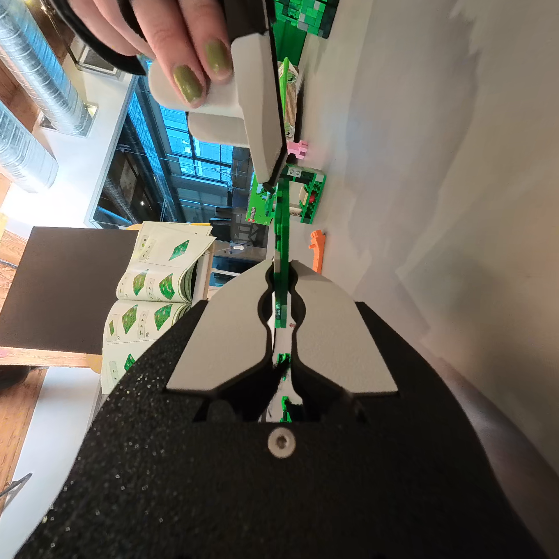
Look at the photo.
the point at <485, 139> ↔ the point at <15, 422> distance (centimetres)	469.7
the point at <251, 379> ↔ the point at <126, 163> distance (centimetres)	543.5
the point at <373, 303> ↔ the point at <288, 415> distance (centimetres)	21.0
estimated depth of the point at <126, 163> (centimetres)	424.0
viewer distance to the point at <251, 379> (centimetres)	6.8
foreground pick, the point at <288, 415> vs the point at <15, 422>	point at <288, 415>
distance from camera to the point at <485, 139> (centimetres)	10.1
